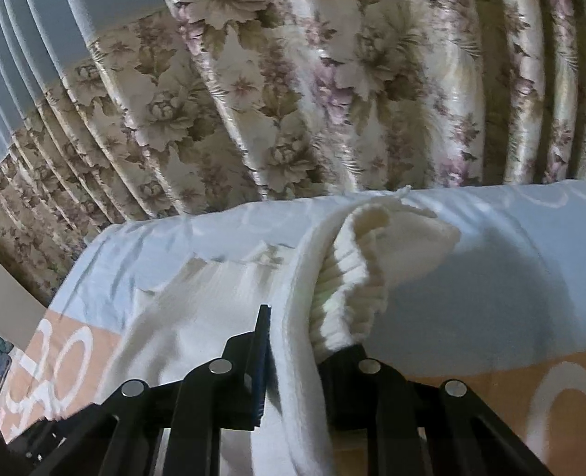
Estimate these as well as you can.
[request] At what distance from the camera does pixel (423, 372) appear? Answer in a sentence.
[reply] That's 7.8 inches.
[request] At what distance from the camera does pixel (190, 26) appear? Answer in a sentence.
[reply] That's 15.4 inches.
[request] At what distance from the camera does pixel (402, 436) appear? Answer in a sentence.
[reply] That's 1.9 inches.
